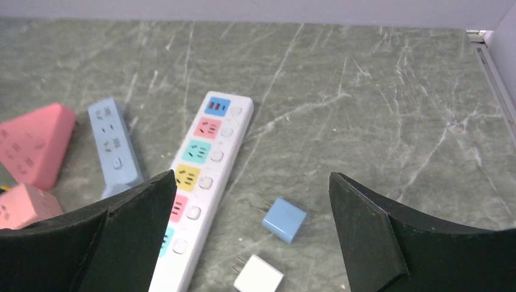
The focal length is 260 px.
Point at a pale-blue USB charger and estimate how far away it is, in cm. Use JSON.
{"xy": [283, 219], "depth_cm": 32.4}
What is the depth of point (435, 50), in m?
0.501
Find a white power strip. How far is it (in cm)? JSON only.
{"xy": [205, 158], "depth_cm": 37.0}
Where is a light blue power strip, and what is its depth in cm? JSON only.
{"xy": [118, 161], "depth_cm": 37.7}
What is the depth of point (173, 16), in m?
0.592
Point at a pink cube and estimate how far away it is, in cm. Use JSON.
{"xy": [29, 205], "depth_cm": 31.6}
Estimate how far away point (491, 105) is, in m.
0.429
